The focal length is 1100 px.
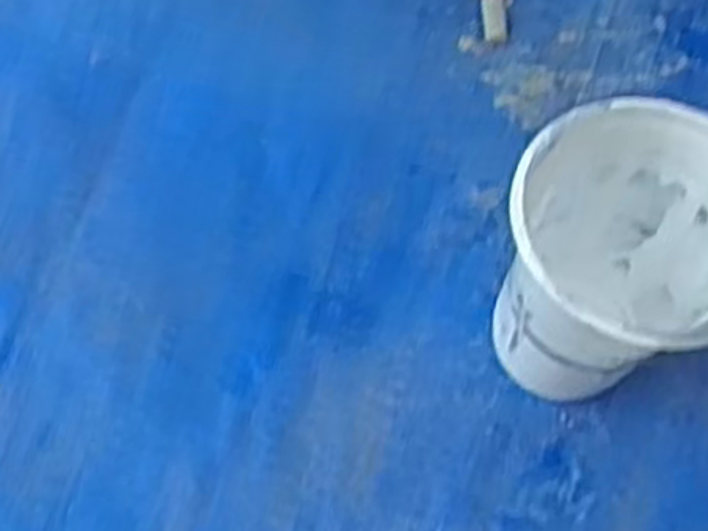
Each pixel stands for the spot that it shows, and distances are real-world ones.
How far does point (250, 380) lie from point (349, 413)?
0.04 m

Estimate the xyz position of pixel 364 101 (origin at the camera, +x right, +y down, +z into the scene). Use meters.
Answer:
(0.005, -0.077, 0.518)

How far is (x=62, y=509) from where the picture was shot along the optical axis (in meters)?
0.45

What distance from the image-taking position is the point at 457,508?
45.3cm

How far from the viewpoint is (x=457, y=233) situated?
49.5cm

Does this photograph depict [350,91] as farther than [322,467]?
Yes

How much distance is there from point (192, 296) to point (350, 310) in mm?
70

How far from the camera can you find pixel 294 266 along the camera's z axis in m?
0.49

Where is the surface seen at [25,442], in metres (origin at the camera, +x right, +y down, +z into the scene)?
(-0.138, 0.074, 0.454)

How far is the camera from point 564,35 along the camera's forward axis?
0.54 metres

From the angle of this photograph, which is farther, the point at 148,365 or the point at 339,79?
the point at 339,79

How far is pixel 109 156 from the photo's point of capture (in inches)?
19.72

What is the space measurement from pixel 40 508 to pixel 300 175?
18.5 centimetres

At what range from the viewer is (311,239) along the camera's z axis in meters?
0.49

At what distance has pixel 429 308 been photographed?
19.09 inches

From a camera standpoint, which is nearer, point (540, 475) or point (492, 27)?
point (540, 475)

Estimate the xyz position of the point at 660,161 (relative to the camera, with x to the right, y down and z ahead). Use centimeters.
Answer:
(10.9, -3.8, 40.7)

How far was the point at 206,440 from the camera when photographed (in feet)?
1.50

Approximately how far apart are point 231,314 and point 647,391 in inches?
7.01

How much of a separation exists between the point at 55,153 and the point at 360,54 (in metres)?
0.15

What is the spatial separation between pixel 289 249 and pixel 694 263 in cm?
16.9
